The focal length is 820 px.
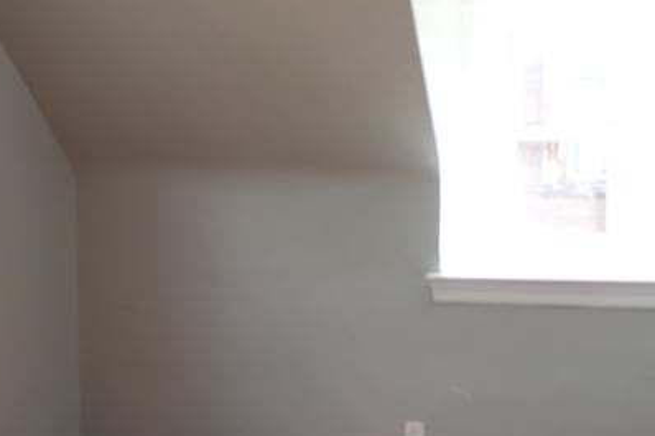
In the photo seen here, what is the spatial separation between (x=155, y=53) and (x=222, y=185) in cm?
54

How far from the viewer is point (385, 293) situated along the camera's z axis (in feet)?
9.21

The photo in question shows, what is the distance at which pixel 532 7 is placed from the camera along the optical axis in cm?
289

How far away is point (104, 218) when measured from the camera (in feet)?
10.3

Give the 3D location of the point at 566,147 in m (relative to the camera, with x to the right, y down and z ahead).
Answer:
(0.85, -0.25, 2.90)

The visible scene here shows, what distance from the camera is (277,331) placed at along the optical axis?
2.94m

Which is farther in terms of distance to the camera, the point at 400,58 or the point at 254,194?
the point at 254,194

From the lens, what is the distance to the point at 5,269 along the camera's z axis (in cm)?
283

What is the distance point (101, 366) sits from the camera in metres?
3.18

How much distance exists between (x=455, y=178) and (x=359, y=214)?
1.19ft

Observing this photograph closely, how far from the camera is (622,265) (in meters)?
2.83

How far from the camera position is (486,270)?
2.77m

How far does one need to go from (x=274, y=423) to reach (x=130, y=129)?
1160 mm

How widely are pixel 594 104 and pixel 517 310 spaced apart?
806 millimetres

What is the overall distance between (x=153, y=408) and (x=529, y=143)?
1700 millimetres

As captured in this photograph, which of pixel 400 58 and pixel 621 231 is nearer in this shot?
pixel 400 58

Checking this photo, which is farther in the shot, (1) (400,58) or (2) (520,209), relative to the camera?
(2) (520,209)

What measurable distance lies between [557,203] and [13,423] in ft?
6.72

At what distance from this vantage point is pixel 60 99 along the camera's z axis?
2.91m

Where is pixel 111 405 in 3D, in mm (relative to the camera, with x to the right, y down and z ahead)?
(-822, 715, 3175)

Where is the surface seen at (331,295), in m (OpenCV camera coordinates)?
(0.02, 0.27, 2.87)
